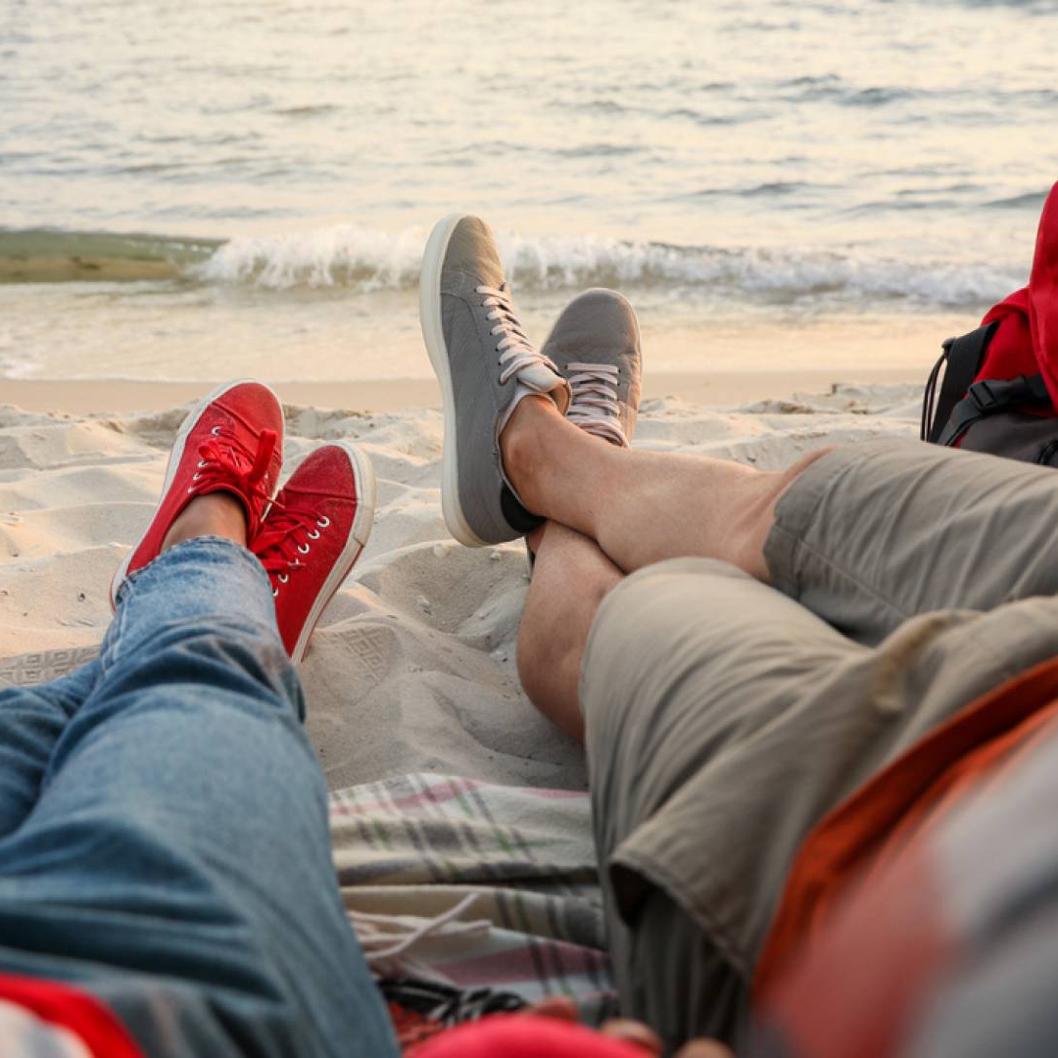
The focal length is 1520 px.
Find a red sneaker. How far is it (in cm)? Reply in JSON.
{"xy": [217, 463], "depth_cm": 123.7}
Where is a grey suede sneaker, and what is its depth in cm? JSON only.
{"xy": [479, 379], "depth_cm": 143.0}
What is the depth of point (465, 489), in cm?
135.9
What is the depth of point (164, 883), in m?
0.60
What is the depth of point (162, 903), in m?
0.59
